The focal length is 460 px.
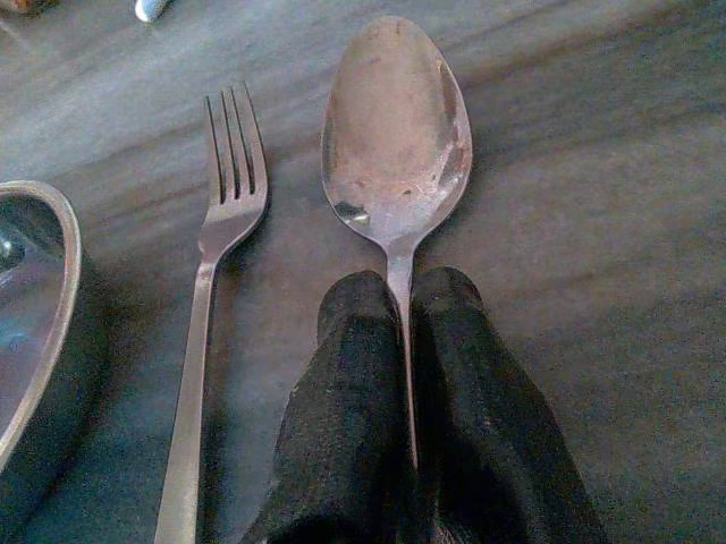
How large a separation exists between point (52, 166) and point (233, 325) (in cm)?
14.3

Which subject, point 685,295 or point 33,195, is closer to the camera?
point 685,295

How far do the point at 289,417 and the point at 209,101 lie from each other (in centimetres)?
13.9

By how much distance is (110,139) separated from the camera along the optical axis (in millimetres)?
188

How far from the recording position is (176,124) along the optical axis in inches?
6.73

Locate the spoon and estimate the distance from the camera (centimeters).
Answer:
(397, 143), 12.0 centimeters

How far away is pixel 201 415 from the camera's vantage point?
100 millimetres

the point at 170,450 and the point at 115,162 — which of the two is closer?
the point at 170,450

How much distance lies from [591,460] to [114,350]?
117mm

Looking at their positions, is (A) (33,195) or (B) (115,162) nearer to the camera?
(A) (33,195)

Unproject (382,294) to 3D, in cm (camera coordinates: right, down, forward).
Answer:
(0.5, 0.6, 9.9)

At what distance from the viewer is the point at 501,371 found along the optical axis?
0.071 m

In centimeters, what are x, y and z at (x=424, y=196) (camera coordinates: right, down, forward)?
(1.6, -1.7, 11.5)

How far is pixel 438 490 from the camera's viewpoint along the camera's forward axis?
7.0cm

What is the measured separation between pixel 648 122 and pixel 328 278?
0.078 metres

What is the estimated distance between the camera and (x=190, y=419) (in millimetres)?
100

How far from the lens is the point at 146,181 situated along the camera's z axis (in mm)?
160

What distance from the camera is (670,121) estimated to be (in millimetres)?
97
